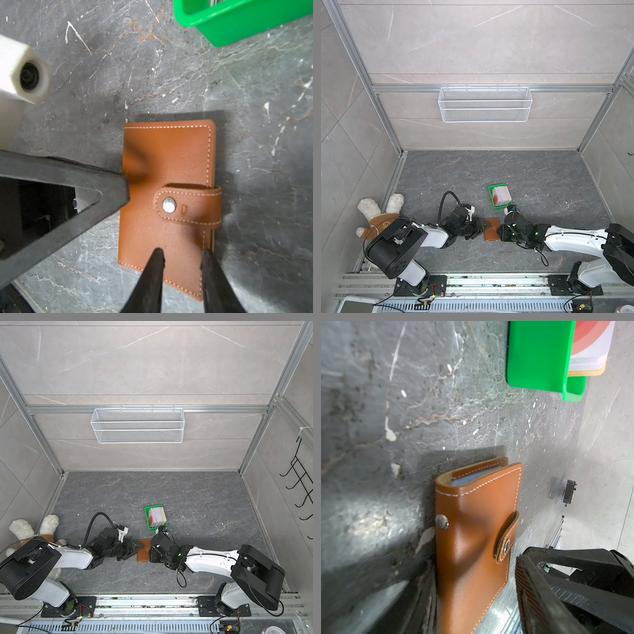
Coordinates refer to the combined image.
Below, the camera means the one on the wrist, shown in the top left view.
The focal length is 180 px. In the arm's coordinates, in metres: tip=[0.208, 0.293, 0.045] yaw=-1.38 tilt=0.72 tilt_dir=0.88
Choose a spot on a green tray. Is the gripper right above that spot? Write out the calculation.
Green tray: at (241, 21)
Going straight down, the gripper lands at: (192, 246)
Offset right in the picture ≈ 0.032 m
Offset up in the picture ≈ 0.120 m
Picture right, in the arm's axes = (cos(yaw), sin(yaw)) = (cos(-1.38), sin(-1.38)) = (0.190, -0.982)
Picture up, in the arm's axes = (-sin(yaw), cos(yaw)) = (0.982, 0.190)
Move = offset right × picture right + offset up × picture up = 0.032 × (0.190, -0.982) + 0.120 × (0.982, 0.190) = (0.124, -0.009) m
Target = tip + move = (0.208, 0.293) + (0.124, -0.009) = (0.332, 0.284) m
Distance to move = √(0.124² + (-0.009)²) = 0.124 m
Lined up (within 0.02 m)? 0.124 ≥ 0.02, so no
